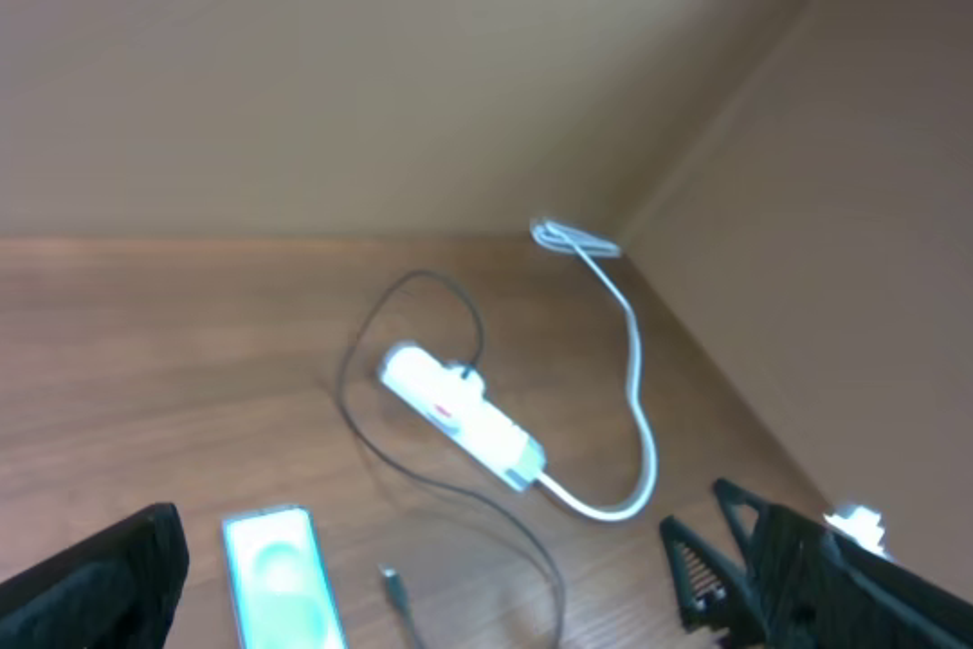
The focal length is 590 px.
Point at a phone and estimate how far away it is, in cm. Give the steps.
Position in the image: (281, 588)
Edge pixels: (233, 591), (325, 575)
Apparent size = sqrt((325 - 233)^2 + (591 - 575)^2) = 93 px
Physical size: about 7.1 cm
Depth = focal length * physical size / apparent size = 590 * 7.1 / 93 = 45.0 cm
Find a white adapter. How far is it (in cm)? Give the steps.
Position in the image: (442, 388)
Edge pixels: (394, 348), (543, 470)
Apparent size = sqrt((543 - 394)^2 + (470 - 348)^2) = 193 px
Physical size: about 21.6 cm
Depth = focal length * physical size / apparent size = 590 * 21.6 / 193 = 66.0 cm
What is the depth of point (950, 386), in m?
0.763
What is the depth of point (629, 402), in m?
0.839
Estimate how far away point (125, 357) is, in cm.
53.9
